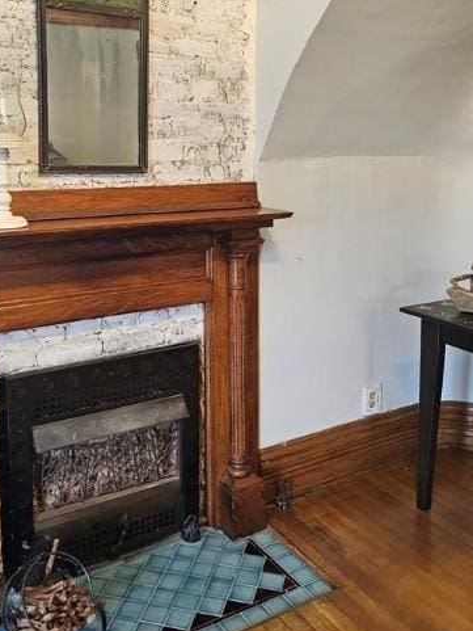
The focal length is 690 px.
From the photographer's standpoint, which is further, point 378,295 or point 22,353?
point 378,295

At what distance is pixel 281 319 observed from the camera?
2.61 m

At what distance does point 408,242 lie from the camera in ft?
9.43

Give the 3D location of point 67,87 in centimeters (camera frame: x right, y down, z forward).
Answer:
(-51, -69, 201)

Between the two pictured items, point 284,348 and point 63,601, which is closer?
point 63,601

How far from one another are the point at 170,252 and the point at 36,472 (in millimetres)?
821

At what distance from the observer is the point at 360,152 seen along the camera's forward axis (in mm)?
2643

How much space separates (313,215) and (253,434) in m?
0.85

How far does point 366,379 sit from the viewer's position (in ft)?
9.52

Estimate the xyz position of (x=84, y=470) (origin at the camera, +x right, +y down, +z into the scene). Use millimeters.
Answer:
(-502, 505, 2310)

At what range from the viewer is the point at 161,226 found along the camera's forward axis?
207cm

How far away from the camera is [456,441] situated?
3194 mm

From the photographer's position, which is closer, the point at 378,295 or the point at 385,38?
the point at 385,38

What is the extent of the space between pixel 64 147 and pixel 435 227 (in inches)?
64.8

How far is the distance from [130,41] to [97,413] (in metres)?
1.19

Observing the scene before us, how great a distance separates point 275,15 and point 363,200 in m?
0.82

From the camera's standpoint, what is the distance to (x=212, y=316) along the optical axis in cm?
241

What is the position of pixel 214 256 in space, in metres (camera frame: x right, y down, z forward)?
(-0.08, -0.21, 2.36)

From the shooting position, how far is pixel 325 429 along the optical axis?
282cm

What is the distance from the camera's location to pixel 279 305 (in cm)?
259

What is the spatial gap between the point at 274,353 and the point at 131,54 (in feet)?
3.93
